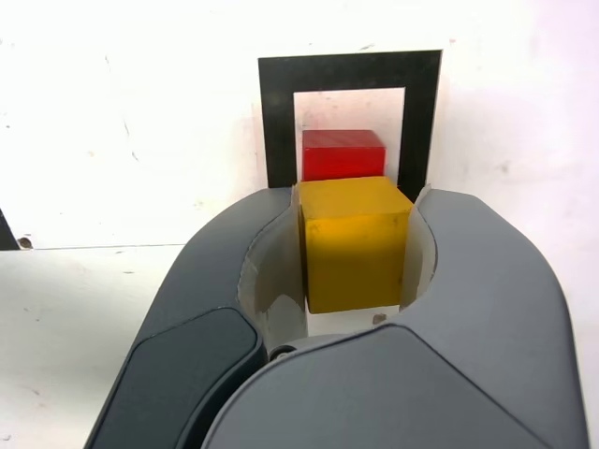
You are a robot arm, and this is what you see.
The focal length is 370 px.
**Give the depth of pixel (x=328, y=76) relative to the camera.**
19.7 centimeters

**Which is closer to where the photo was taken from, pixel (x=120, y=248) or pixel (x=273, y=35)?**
Pixel (x=273, y=35)

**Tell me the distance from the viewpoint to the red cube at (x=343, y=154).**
17.8 centimeters

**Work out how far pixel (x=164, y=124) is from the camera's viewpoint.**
20.7 centimeters

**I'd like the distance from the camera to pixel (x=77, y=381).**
29.9 centimeters

